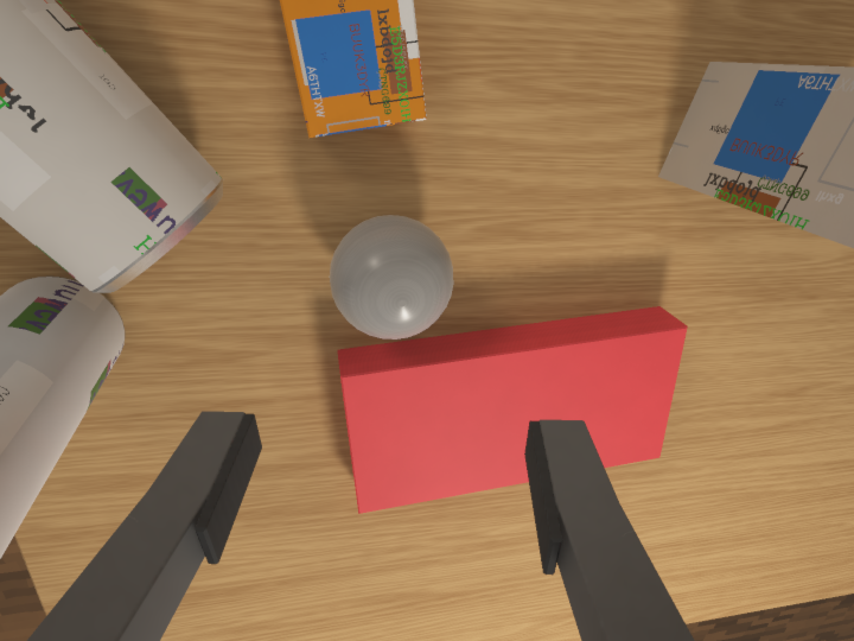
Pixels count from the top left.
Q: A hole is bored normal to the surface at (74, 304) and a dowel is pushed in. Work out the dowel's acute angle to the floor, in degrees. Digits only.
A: 0
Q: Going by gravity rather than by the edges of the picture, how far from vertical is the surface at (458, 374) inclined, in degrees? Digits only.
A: 90
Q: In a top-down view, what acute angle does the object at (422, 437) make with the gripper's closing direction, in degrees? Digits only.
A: 3
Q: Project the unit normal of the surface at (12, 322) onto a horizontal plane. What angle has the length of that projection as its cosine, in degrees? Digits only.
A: 0
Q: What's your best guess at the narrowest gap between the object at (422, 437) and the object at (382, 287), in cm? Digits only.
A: 2.1
